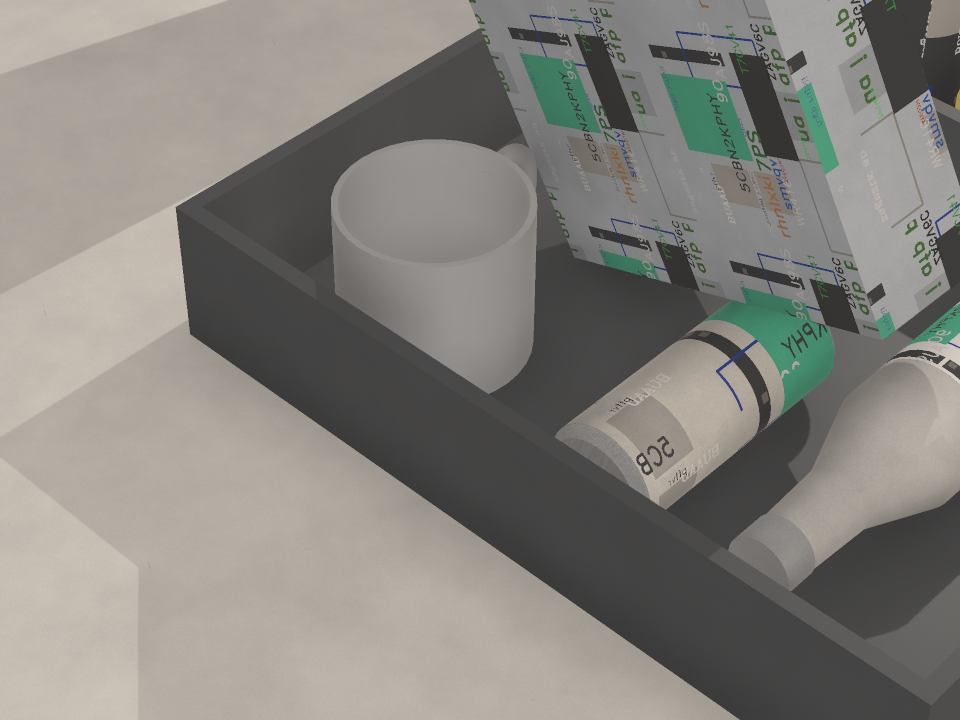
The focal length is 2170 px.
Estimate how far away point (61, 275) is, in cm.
103.5
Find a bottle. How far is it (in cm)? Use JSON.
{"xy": [871, 460], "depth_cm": 87.3}
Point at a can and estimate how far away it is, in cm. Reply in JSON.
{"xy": [702, 399], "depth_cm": 89.8}
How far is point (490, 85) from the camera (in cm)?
107.4
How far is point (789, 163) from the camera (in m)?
0.848
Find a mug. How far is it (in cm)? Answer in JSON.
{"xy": [443, 225], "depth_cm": 100.8}
